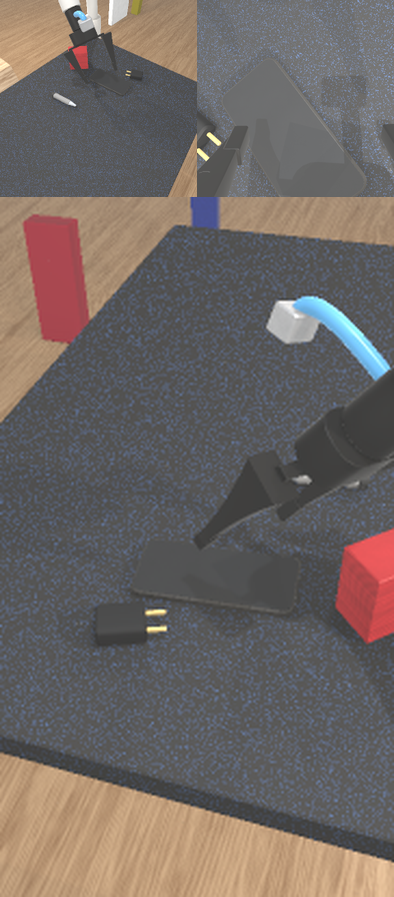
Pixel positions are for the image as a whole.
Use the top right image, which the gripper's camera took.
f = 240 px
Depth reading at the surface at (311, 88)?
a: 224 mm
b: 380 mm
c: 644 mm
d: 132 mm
a: 224 mm
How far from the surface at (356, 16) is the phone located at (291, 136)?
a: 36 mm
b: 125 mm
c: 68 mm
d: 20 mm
b: 125 mm
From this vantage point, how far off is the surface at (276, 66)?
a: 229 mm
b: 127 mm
a: 229 mm
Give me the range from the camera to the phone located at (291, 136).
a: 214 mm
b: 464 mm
a: 214 mm
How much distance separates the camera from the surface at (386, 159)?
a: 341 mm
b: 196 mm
b: 196 mm
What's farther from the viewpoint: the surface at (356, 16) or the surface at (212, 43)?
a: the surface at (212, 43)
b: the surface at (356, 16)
a: the surface at (212, 43)
